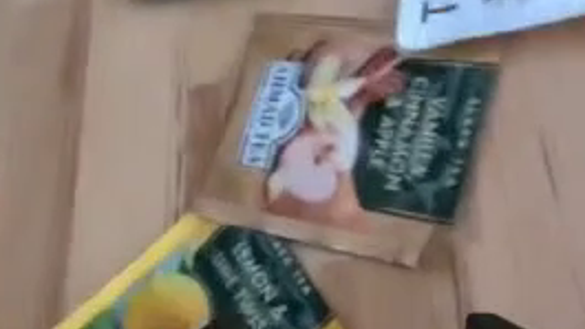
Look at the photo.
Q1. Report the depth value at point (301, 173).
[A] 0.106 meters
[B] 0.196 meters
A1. B

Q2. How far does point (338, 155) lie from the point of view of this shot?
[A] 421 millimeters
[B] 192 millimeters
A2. B

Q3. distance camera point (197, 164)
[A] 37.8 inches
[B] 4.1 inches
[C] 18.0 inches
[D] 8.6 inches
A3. D

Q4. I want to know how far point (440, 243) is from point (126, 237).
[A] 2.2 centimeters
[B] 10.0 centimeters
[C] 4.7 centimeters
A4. B

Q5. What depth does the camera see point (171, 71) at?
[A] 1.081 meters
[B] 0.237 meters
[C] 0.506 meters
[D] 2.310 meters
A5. B

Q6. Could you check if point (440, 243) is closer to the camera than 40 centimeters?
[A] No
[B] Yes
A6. B

